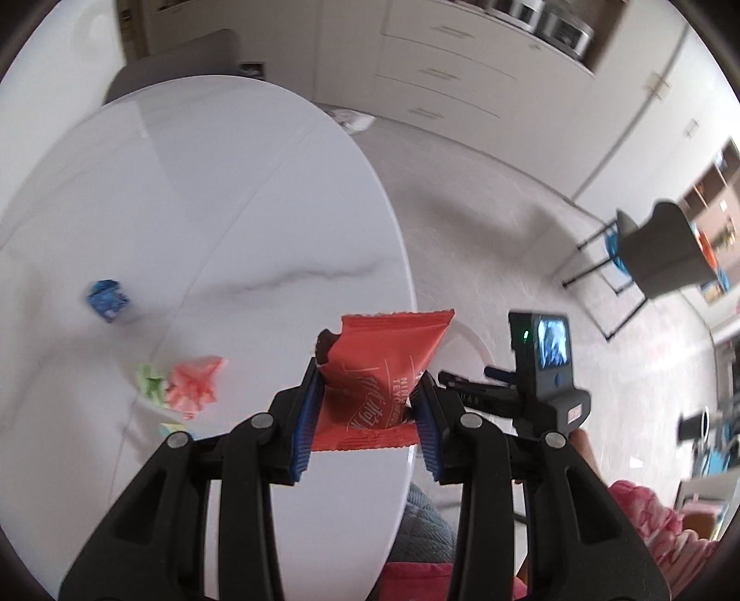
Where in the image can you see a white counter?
x=232, y=208
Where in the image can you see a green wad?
x=150, y=385
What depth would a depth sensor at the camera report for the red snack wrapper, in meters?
0.091
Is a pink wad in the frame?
Yes.
